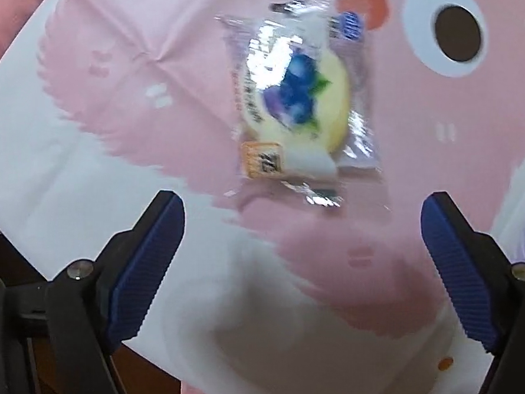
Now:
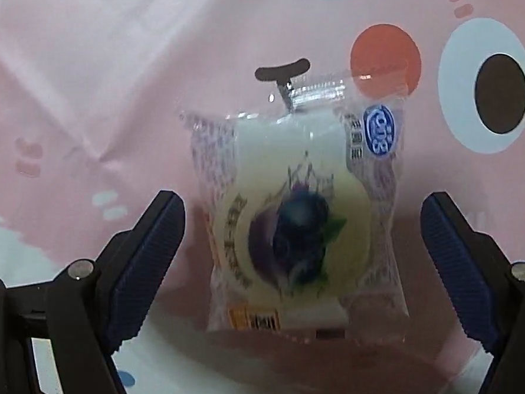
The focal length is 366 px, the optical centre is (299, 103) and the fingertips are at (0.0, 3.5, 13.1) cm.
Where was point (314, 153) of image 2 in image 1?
[306, 32]
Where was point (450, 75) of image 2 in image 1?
[412, 15]
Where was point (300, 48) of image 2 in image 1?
out of view
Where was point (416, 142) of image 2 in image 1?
[387, 62]
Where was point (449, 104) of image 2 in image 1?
[413, 36]
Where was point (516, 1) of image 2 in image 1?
out of view
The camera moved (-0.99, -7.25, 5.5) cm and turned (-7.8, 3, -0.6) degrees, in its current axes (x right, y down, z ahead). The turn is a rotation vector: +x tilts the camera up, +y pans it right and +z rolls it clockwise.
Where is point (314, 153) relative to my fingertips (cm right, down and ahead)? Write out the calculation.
Match in image 1: (306, 32)
Lens distortion: small
Corrected for the turn = (306, 32) rotated by (7.8, -3, 0.6) degrees = (288, -22)
Shift in y = -22 - 153 = -175 px
Pixels from centre = -22 - 103 = -125 px
Depth = (focal length * move down - pixels from centre * move ahead) / shift = (366 * (-7.25) - (-125) * 5.5) / (-175) = (-2653.5 - (-687.5)) / (-175) = -1966 / (-175) = 11.2 cm
Right of the camera = (x - centre x) * depth / focal length = (314 - 299) * 11.2 / 366 = 0.5 cm
Down from the camera = (y - centre y) * depth / focal length = (153 - 103) * 11.2 / 366 = 1.5 cm
Offset = (right, down, depth) - fingertips = (0.5, 1.5, 11.2) - (0.0, 3.5, 13.1) = (0.5, -2.0, -1.9) cm
Is that point where the fingertips would close? no
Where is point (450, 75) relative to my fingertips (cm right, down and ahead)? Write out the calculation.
Match in image 1: (412, 15)
Lens distortion: small
Corrected for the turn = (412, 15) rotated by (7.8, -3, 0.6) degrees = (397, -37)
Shift in y = -37 - 75 = -112 px
Pixels from centre = -37 - 103 = -140 px
Depth = (focal length * move down - pixels from centre * move ahead) / shift = (366 * (-7.25) - (-140) * 5.5) / (-112) = (-2653.5 - (-770)) / (-112) = -1883.5 / (-112) = 16.8 cm
Right of the camera: about 7.4 cm
Down from the camera: about -1.4 cm
Offset = (right, down, depth) - fingertips = (7.4, -1.4, 16.8) - (0.0, 3.5, 13.1) = (7.4, -4.9, 3.7) cm
Is that point where the fingertips would close? no
